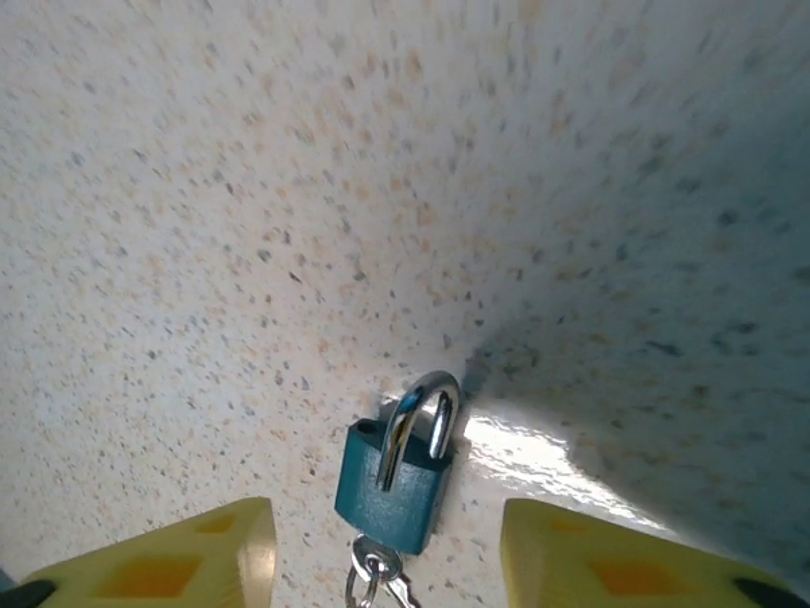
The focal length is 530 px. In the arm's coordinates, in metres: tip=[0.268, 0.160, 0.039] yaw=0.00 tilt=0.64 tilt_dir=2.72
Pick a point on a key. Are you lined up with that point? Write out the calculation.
Key: pixel (405, 601)
Spot straight below the gripper: (457, 466)
Offset right in the picture ≈ -0.016 m
Offset up in the picture ≈ -0.045 m
Picture right, in the arm's axes = (cos(yaw), sin(yaw)) = (cos(0.00), sin(0.00)) = (1.000, 0.000)
Picture up, in the arm's axes = (-sin(yaw), cos(yaw)) = (0.000, 1.000)
Move = offset right × picture right + offset up × picture up = -0.016 × (1.000, 0.000) + (-0.045) × (0.000, 1.000) = (-0.016, -0.045) m
Target = tip + move = (0.268, 0.160) + (-0.016, -0.045) = (0.252, 0.115) m
Length of the move = √((-0.016)² + (-0.045)²) = 0.048 m
Lined up (within 0.02 m)? 0.048 ≥ 0.02, so no
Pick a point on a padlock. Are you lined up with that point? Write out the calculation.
Padlock: pixel (395, 477)
Spot straight below the gripper: (457, 466)
Offset right in the picture ≈ -0.009 m
Offset up in the picture ≈ -0.001 m
Picture right, in the arm's axes = (cos(yaw), sin(yaw)) = (cos(0.00), sin(0.00)) = (1.000, 0.000)
Picture up, in the arm's axes = (-sin(yaw), cos(yaw)) = (0.000, 1.000)
Move = offset right × picture right + offset up × picture up = -0.009 × (1.000, 0.000) + (-0.001) × (0.000, 1.000) = (-0.009, -0.001) m
Target = tip + move = (0.268, 0.160) + (-0.009, -0.001) = (0.259, 0.159) m
Length of the move = √((-0.009)² + (-0.001)²) = 0.009 m
Lined up (within 0.02 m)? 0.009 < 0.02, so yes
